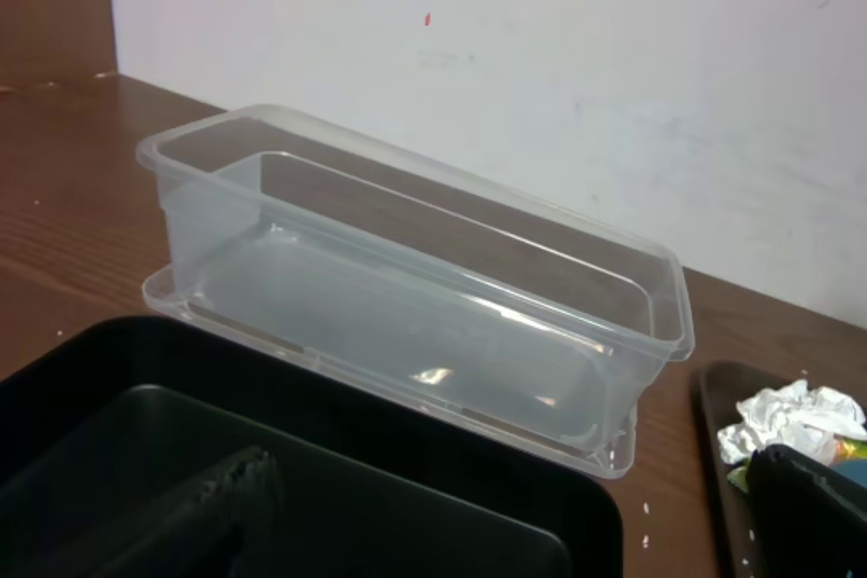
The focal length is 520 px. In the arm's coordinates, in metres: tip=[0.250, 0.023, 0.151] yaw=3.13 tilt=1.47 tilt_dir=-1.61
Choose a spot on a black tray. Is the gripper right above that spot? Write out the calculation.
Black tray: pixel (418, 500)
Going straight down, the gripper lands: below the image
Gap right in the image ≈ 0.001 m
Gap up in the image ≈ 0.109 m
Image right, in the arm's axes = (cos(yaw), sin(yaw)) = (cos(3.13), sin(3.13)) = (-1.000, 0.012)
Image up, in the arm's axes = (-sin(yaw), cos(yaw)) = (-0.012, -1.000)
Move = gap right × image right + gap up × image up = 0.001 × (-1.000, 0.012) + 0.109 × (-0.012, -1.000) = (-0.002, -0.109) m
Goal = tip + move = (0.250, 0.023) + (-0.002, -0.109) = (0.248, -0.086) m
Distance to move = √((-0.002)² + (-0.109)²) = 0.109 m
Lined up (within 0.02 m)? 0.109 ≥ 0.02, so no
